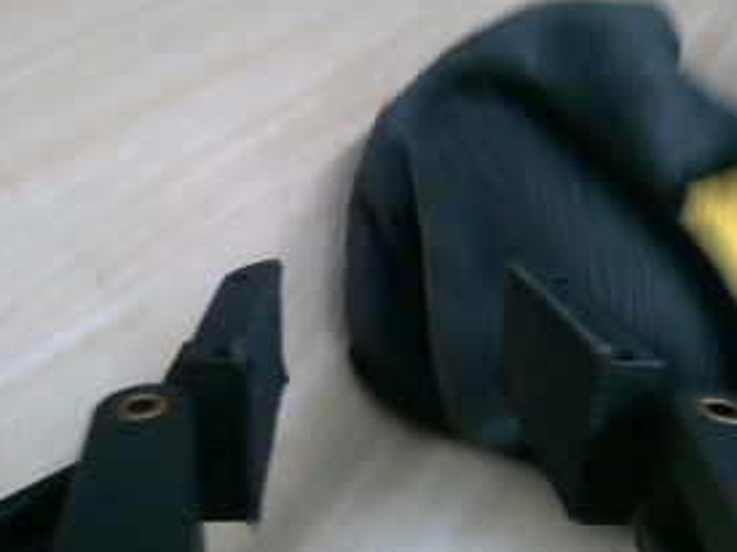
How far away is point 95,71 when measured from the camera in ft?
0.741

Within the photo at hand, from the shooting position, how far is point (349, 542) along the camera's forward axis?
15.2 cm

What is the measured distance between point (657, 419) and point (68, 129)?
0.208 metres

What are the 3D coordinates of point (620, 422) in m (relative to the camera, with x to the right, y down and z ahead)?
(0.032, 0.018, 0.075)

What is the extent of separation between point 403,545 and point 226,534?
46 millimetres

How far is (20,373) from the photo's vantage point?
0.153 m

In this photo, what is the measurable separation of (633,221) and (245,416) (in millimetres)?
131

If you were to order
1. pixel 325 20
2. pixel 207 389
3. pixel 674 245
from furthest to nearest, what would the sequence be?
pixel 325 20
pixel 674 245
pixel 207 389

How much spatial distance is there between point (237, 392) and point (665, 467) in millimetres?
53

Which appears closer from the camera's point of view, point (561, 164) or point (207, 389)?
point (207, 389)

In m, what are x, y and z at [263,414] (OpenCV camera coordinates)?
(-0.015, 0.020, 0.085)

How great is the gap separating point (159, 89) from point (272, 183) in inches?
2.51

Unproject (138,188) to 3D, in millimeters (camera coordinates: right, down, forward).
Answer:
(-80, -30, 199)

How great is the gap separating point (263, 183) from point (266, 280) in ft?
0.409

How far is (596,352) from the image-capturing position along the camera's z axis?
7.5 cm

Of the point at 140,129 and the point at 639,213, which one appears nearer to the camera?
the point at 639,213

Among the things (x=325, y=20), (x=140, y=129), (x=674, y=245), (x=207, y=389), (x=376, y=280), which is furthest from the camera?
(x=325, y=20)

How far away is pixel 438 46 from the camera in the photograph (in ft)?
0.978

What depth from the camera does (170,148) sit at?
0.212 m

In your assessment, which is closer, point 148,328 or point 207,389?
point 207,389

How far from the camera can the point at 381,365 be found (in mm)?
179

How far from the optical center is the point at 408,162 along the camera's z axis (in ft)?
0.639

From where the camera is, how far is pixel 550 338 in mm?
87
